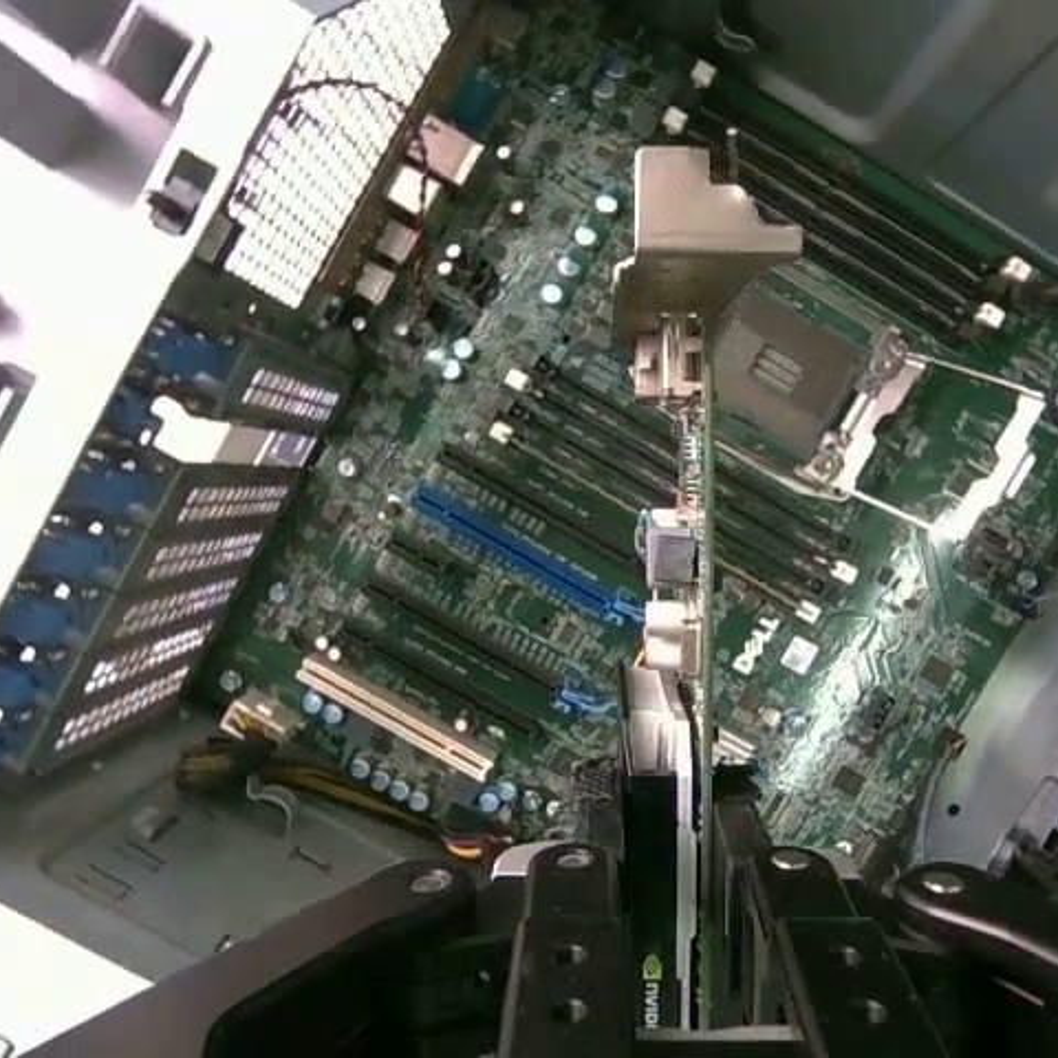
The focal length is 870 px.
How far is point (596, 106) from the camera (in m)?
0.341
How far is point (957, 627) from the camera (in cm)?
35.7
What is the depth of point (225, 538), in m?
0.301
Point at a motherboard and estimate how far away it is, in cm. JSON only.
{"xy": [433, 629], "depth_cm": 35.1}
